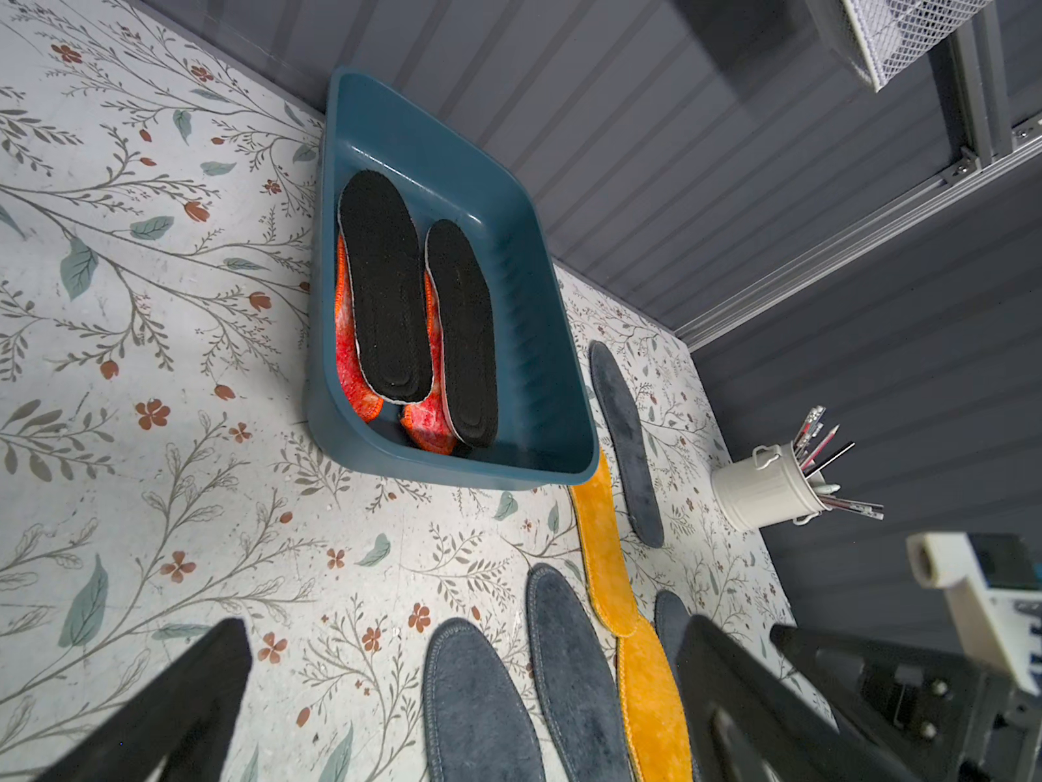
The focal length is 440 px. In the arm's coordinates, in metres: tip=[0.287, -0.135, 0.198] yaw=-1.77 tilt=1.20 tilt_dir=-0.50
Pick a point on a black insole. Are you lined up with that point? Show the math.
Black insole: pixel (378, 229)
Spot straight below the gripper: (238, 691)
Offset right in the image ≈ 0.016 m
Offset up in the image ≈ 0.318 m
Image right, in the arm's axes = (cos(yaw), sin(yaw)) = (cos(-1.77), sin(-1.77)) = (-0.198, -0.980)
Image up, in the arm's axes = (-sin(yaw), cos(yaw)) = (0.980, -0.198)
Move = offset right × image right + offset up × image up = 0.016 × (-0.198, -0.980) + 0.318 × (0.980, -0.198) = (0.308, -0.079) m
Target = tip + move = (0.287, -0.135) + (0.308, -0.079) = (0.595, -0.214) m
Distance to move = √(0.308² + (-0.079)²) = 0.318 m
Lined up (within 0.02 m)? 0.318 ≥ 0.02, so no
